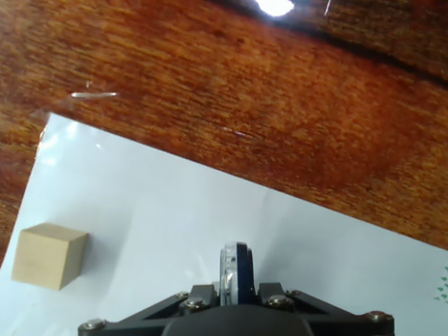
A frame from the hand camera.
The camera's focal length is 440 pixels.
**Question:** the tan cube how wide
Give it in centimetres.
**Answer:** 3.9

**Question:** Estimate depth: the tan cube. Give it in centimetres.
**Answer:** 25.6

**Question:** Please report the distance between the lens and the paper seen at (160, 208). Give it in centimetres.
**Answer:** 28.4

